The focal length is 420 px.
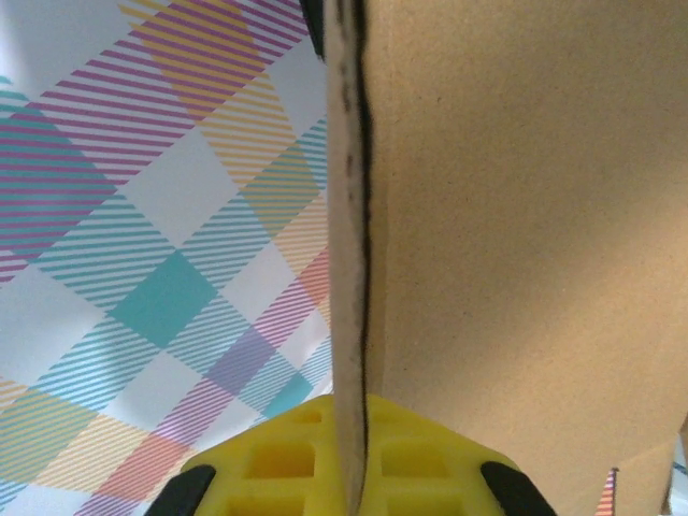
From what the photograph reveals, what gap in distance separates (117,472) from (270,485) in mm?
556

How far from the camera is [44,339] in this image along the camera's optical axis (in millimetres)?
364

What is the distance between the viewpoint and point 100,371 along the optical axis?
419 mm

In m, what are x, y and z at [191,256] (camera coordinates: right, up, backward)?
(-0.153, 0.003, -0.437)

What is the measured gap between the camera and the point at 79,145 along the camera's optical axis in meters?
0.316

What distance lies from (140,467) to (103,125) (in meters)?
0.422

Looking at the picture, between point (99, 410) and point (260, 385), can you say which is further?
point (260, 385)

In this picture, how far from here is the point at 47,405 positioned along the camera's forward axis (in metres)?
0.394

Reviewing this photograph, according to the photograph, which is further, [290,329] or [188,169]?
[290,329]

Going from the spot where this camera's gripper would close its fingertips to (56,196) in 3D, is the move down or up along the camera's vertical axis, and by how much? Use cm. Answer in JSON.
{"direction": "up", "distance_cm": 8.4}

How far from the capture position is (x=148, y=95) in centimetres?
33.5

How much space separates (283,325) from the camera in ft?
1.998

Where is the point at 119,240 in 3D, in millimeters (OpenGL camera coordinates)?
(-194, 17, -373)

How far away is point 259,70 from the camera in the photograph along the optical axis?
395 millimetres

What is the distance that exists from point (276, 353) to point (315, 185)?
262mm

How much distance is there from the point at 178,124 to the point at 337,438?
0.357 meters

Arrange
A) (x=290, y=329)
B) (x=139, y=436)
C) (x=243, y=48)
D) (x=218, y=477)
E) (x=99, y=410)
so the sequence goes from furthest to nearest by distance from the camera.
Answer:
(x=290, y=329), (x=139, y=436), (x=99, y=410), (x=243, y=48), (x=218, y=477)

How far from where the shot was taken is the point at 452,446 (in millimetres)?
69

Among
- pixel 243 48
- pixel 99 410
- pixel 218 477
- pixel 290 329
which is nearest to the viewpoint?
pixel 218 477

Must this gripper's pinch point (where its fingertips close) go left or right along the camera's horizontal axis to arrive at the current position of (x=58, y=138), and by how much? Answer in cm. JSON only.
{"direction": "left", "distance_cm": 20.5}

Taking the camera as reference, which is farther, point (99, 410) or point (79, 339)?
point (99, 410)

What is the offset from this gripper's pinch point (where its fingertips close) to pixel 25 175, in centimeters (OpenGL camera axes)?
(-22.6, 9.5, -20.7)

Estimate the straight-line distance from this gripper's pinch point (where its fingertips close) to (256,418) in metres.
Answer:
0.634

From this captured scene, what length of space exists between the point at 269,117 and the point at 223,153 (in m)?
0.061

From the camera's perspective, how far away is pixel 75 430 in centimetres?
43.0

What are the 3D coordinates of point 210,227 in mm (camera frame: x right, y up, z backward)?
(-134, 33, -438)

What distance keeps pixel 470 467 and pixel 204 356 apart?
1.643 ft
